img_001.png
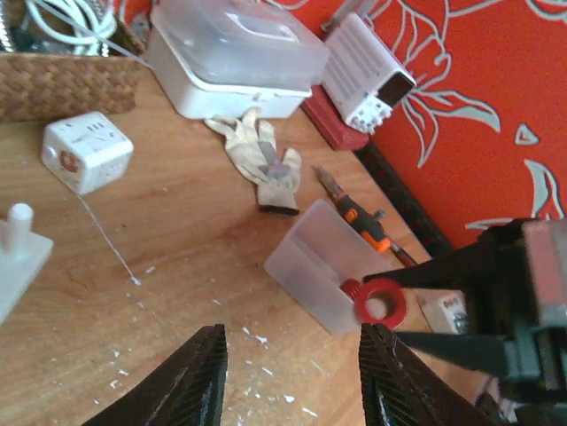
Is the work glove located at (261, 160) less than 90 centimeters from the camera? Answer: Yes
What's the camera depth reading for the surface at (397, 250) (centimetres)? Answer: 62.2 centimeters
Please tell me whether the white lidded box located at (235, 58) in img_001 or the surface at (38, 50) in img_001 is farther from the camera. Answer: The white lidded box located at (235, 58) in img_001
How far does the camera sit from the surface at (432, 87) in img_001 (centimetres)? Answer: 71.8 centimeters
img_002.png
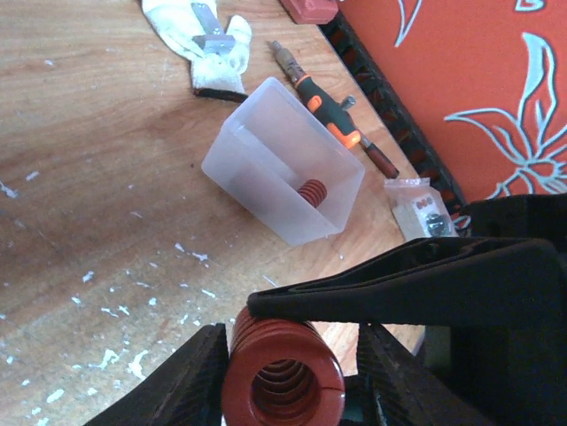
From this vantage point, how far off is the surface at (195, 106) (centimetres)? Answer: 37.1 centimeters
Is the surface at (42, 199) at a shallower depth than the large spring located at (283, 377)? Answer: No
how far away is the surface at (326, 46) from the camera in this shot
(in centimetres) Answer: 60.9 centimeters
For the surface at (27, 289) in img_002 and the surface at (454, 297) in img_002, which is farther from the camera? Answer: The surface at (27, 289) in img_002
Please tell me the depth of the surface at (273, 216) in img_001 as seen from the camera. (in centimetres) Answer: 50.3 centimeters
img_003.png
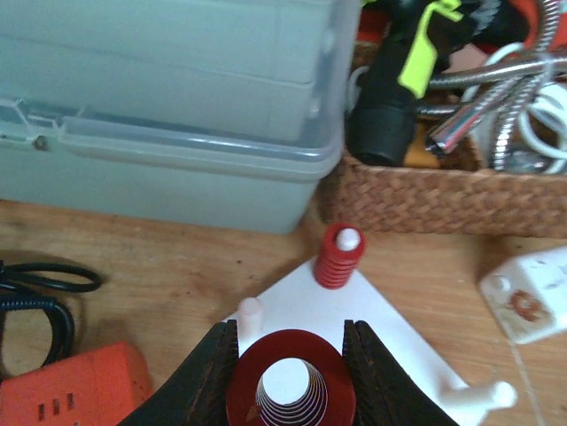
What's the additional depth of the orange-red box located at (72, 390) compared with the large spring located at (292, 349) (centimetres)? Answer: 8.9 centimeters
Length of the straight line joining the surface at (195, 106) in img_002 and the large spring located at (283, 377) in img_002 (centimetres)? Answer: 33.5 centimeters
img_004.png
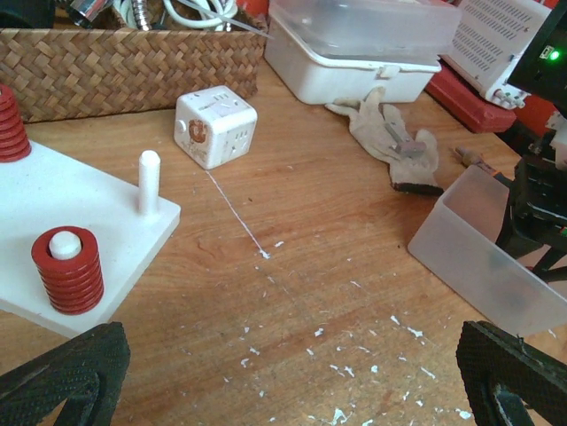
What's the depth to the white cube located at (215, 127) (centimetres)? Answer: 30.6 centimeters
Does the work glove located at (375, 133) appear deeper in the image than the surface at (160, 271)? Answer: Yes
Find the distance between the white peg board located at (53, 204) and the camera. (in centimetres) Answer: 25.2 centimeters
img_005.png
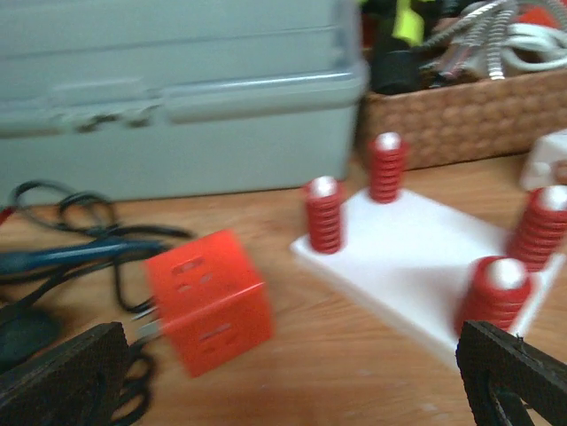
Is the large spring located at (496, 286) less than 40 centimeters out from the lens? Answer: Yes
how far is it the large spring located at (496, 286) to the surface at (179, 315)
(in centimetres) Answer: 16.2 centimeters
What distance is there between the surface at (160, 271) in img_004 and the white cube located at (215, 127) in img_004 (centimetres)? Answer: 13.2 centimeters
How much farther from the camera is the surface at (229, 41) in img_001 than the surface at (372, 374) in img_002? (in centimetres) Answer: 36.3 centimeters
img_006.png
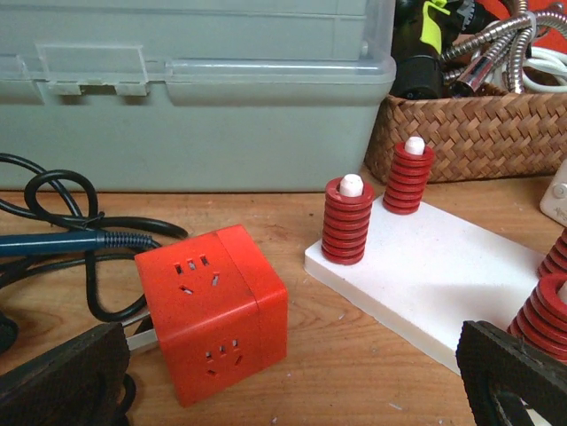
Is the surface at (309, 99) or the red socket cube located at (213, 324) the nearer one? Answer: The red socket cube located at (213, 324)
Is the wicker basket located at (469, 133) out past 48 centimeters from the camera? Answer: No
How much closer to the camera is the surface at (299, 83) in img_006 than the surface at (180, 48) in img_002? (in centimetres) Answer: 13.9 centimeters
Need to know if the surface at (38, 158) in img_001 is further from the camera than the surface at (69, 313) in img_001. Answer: Yes
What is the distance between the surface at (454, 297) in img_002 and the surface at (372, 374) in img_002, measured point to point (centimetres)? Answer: 2.8 centimeters
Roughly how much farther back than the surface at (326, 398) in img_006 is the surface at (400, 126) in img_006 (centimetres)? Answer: 12.7 centimeters
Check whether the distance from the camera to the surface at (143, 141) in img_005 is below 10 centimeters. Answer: No
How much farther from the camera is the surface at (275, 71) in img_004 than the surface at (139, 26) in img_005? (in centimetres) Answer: 26.7 centimeters
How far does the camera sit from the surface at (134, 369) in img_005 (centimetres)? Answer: 22.2 centimeters
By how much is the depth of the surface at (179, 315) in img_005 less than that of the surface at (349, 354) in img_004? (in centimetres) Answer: 7.7 centimeters
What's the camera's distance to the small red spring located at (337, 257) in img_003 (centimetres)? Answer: 22.9 centimeters
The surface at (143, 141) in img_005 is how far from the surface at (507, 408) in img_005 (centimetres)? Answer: 31.1 centimeters
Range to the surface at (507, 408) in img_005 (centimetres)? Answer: 7.9 centimeters
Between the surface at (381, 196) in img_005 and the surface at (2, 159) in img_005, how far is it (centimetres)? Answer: 35.4 centimeters
